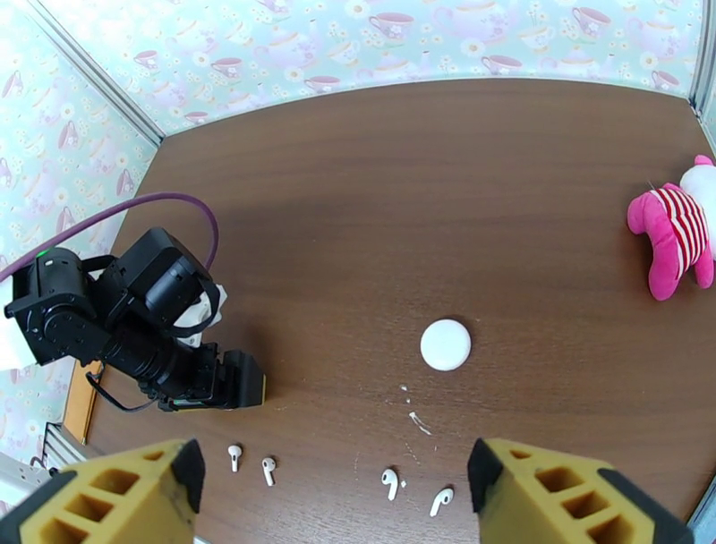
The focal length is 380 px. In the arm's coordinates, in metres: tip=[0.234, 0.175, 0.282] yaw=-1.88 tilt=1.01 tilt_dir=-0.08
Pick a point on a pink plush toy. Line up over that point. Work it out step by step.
Pink plush toy: at (657, 216)
Going straight down, the gripper lands at: (443, 455)
Gap right in the picture ~ 0.255 m
Gap up in the picture ~ 0.174 m
Picture right, in the arm's axes = (cos(yaw), sin(yaw)) = (cos(-1.88), sin(-1.88)) = (-0.304, -0.953)
Picture up, in the arm's axes = (-sin(yaw), cos(yaw)) = (0.953, -0.304)
Move = gap right * picture right + gap up * picture up = 0.255 * (-0.304, -0.953) + 0.174 * (0.953, -0.304) = (0.088, -0.296) m
New position = tip + move = (0.234, 0.175) + (0.088, -0.296) = (0.322, -0.121) m
Distance to move = sqrt(0.088**2 + (-0.296)**2) = 0.309 m
Lined up before the move (within 0.02 m)? 0.309 >= 0.02, so no
